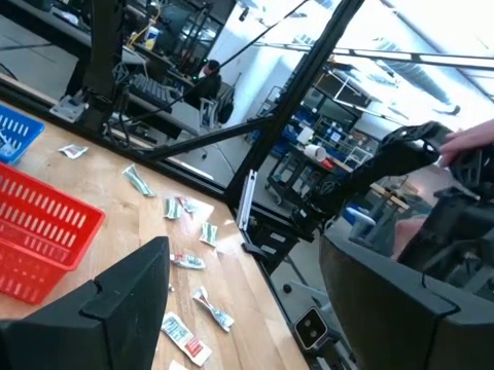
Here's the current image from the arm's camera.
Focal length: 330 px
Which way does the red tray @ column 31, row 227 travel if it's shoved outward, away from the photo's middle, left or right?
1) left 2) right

1

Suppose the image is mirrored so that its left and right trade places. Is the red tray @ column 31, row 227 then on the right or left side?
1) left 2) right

2

